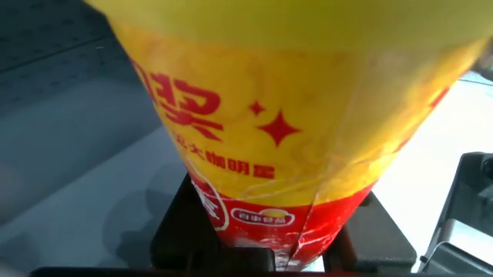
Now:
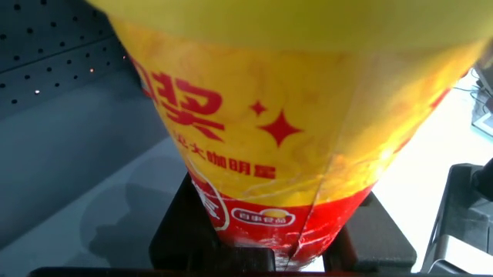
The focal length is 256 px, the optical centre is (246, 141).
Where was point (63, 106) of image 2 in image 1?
[74, 97]
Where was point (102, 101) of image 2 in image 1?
[108, 93]
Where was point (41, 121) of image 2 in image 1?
[54, 111]
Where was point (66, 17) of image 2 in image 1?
[76, 15]
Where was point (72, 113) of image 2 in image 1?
[82, 103]
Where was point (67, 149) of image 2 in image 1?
[75, 135]
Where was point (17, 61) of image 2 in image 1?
[33, 55]
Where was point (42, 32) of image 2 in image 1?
[55, 29]
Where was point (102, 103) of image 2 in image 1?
[109, 95]
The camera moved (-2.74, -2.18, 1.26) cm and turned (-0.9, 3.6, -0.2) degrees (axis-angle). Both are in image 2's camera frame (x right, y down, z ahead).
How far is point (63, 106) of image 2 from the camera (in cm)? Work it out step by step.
Same point in image 1: (74, 97)
Lens distortion: small
Corrected for the turn = (74, 97) rotated by (0.9, -3.6, 0.2) degrees = (49, 90)
Shift in y = 90 - 106 = -16 px
Pixels from centre = 90 - 141 = -51 px
Depth = (focal length × move down - pixels from centre × move ahead) / shift = (256 × (-2.18) - (-51) × 1.26) / (-16) = (-558.08 - (-64.26)) / (-16) = -493.82 / (-16) = 30.9 cm
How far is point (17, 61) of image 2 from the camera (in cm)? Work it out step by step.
Same point in image 1: (33, 55)
Lens distortion: small
Corrected for the turn = (33, 55) rotated by (0.9, -3.6, 0.2) degrees = (3, 45)
Shift in y = 45 - 61 = -16 px
Pixels from centre = 45 - 141 = -96 px
Depth = (focal length × move down - pixels from centre × move ahead) / shift = (256 × (-2.18) - (-96) × 1.26) / (-16) = (-558.08 - (-120.96)) / (-16) = -437.12 / (-16) = 27.3 cm
